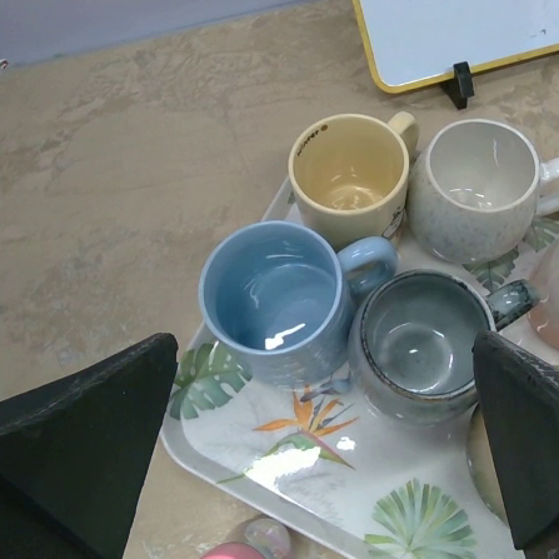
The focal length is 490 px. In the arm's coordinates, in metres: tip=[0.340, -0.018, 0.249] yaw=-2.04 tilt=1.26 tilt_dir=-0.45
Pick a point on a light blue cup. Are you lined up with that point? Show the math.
Light blue cup: at (278, 290)
Where the gripper would land if it went straight down: (351, 426)
Offset right in the image ≈ -0.055 m
Offset up in the image ≈ 0.098 m
Image right, in the arm's axes = (cos(yaw), sin(yaw)) = (cos(-2.04), sin(-2.04)) = (-0.452, -0.892)
Image up, in the arm's axes = (-sin(yaw), cos(yaw)) = (0.892, -0.452)
Move = offset right × image right + offset up × image up = -0.055 × (-0.452, -0.892) + 0.098 × (0.892, -0.452) = (0.112, 0.005) m
Target = tip + move = (0.340, -0.018) + (0.112, 0.005) = (0.452, -0.013) m
Distance to move = √(0.112² + 0.005²) = 0.112 m
Lined up (within 0.02 m)? 0.112 ≥ 0.02, so no
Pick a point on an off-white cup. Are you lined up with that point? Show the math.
Off-white cup: at (350, 159)
Where the gripper would land if it went straight down: (351, 426)
Offset right in the image ≈ 0.003 m
Offset up in the image ≈ 0.185 m
Image right, in the arm's axes = (cos(yaw), sin(yaw)) = (cos(-2.04), sin(-2.04)) = (-0.452, -0.892)
Image up, in the arm's axes = (-sin(yaw), cos(yaw)) = (0.892, -0.452)
Move = offset right × image right + offset up × image up = 0.003 × (-0.452, -0.892) + 0.185 × (0.892, -0.452) = (0.164, -0.086) m
Target = tip + move = (0.340, -0.018) + (0.164, -0.086) = (0.504, -0.104) m
Distance to move = √(0.164² + (-0.086)²) = 0.185 m
Lined up (within 0.02 m)? 0.185 ≥ 0.02, so no
